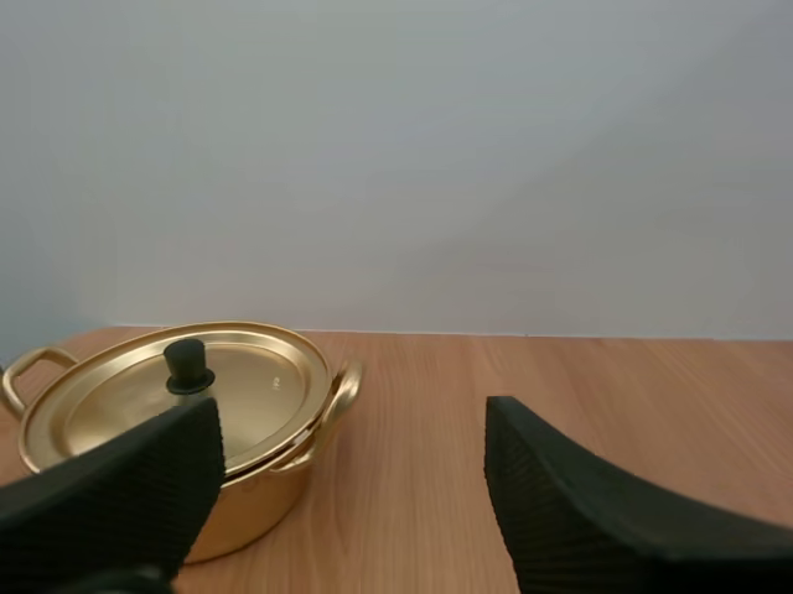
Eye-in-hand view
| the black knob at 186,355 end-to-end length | 3.2 centimeters. |
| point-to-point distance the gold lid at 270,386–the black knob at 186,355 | 5.2 centimeters. |
